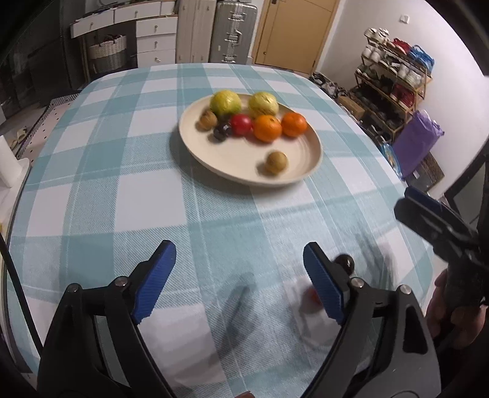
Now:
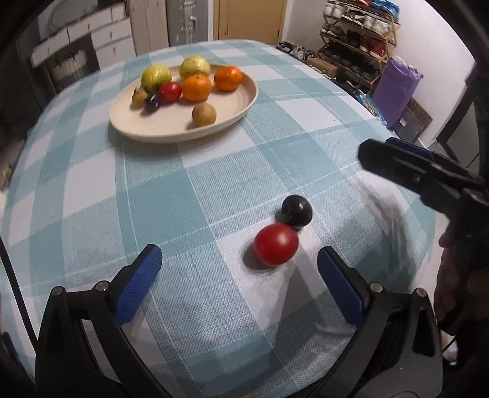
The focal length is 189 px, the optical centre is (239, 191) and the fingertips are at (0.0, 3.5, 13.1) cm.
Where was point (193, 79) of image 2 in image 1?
[267, 120]
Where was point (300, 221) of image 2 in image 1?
[346, 274]
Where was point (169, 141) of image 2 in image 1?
[244, 183]
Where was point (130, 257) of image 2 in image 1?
[205, 289]
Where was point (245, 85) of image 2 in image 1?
[307, 136]
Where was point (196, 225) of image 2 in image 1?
[268, 268]
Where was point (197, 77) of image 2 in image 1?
[271, 120]
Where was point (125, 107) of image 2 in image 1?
[192, 126]
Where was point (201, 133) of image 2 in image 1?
[276, 184]
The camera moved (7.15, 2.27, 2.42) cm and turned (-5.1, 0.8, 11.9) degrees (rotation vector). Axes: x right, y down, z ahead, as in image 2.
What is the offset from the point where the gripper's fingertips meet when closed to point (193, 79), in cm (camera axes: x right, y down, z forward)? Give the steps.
Match in image 1: (267, 120)
Lens distortion: too large to triangulate
Depth by eye: about 20.5 cm
Right of the camera: about -5.9 cm
Down from the camera: about -14.4 cm
From the fingertips = (right, down, depth) - fingertips = (-5.9, -14.4, 20.5) - (0.0, 3.5, 13.1) = (-5.9, -17.9, 7.4) cm
Would closing now pinch that exact spot? no
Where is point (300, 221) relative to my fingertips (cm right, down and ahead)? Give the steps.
Match in image 1: (346, 274)
Lens distortion: too large to triangulate
Depth by eye: about 13.5 cm
Right of the camera: about 4.5 cm
Down from the camera: about 2.2 cm
From the fingertips = (right, down, depth) - fingertips = (4.5, 2.2, 13.5) - (0.0, 3.5, 13.1) = (4.5, -1.3, 0.4) cm
Would closing now pinch that exact spot? maybe
